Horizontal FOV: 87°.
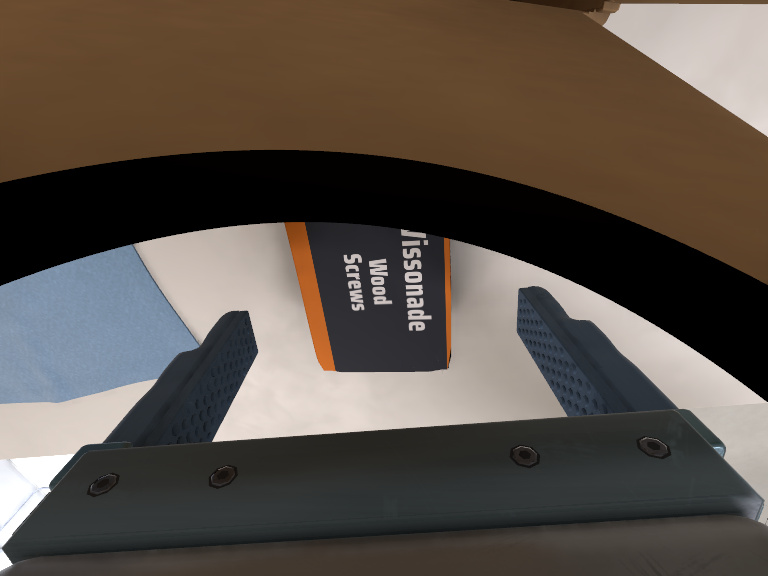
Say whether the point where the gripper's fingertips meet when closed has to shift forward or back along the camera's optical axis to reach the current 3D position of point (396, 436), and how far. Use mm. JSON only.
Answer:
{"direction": "back", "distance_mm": 90}

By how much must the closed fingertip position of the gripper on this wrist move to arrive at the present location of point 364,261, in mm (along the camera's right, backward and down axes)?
(-9, -16, -25)

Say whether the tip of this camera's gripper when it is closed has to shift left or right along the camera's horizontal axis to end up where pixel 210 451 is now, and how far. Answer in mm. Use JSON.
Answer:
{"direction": "left", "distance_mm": 32}

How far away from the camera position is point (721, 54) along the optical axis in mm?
170

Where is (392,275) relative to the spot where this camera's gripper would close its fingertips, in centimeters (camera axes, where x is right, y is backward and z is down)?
(0.4, -1.8, -1.9)

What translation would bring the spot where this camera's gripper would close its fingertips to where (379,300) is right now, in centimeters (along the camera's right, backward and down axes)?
(-0.2, -2.5, -0.7)

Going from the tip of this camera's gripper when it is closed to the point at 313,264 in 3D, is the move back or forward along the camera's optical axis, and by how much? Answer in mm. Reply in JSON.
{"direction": "forward", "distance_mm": 19}

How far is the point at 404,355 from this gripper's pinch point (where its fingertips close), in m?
0.05

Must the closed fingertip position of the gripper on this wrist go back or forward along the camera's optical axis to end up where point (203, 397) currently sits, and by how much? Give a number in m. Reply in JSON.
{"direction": "back", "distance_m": 0.043}

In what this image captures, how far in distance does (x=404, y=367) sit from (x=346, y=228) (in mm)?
81

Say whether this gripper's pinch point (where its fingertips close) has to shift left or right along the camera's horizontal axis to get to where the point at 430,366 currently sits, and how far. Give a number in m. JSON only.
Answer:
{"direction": "right", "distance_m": 0.024}

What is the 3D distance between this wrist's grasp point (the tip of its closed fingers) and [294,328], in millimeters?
121

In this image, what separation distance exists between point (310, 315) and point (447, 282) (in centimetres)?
6.8

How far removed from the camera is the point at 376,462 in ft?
0.22

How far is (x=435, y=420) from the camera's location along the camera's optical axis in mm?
300

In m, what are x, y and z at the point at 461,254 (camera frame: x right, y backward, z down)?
(0.044, -0.229, -0.019)

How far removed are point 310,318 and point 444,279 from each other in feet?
0.22

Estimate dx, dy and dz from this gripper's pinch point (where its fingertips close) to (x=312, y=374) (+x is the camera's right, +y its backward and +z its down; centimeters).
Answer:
(-5.1, -12.5, 4.8)

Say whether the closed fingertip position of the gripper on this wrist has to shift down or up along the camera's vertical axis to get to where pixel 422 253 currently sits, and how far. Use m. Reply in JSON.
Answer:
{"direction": "up", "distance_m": 0.028}

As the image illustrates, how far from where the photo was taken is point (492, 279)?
0.23 meters
